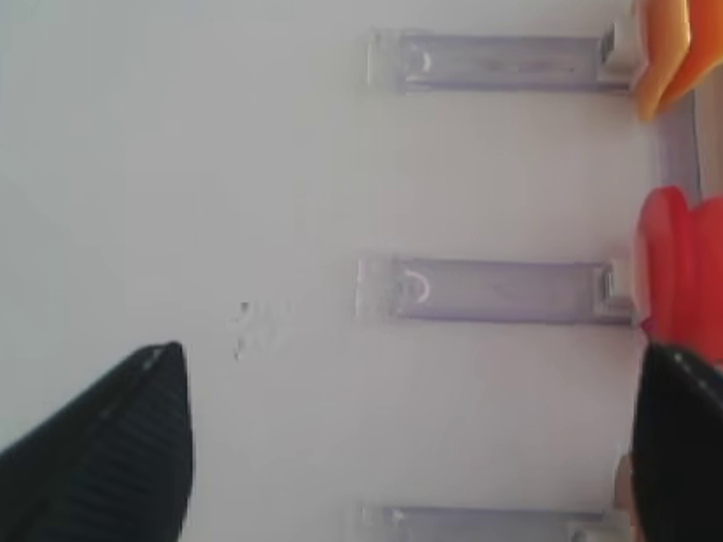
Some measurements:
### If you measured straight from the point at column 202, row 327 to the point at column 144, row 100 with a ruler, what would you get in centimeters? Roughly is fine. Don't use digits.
fourteen centimetres

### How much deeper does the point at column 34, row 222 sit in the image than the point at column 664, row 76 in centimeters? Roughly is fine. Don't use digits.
seven centimetres

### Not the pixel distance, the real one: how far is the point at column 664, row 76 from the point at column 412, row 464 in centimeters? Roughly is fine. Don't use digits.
twenty-three centimetres

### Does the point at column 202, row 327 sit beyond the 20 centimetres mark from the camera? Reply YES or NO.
YES

